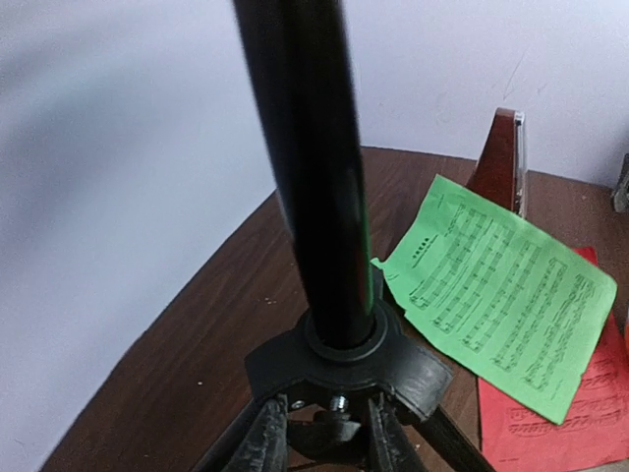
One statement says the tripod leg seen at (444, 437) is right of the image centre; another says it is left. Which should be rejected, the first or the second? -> the second
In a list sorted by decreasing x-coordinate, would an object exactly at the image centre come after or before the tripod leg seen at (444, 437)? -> after
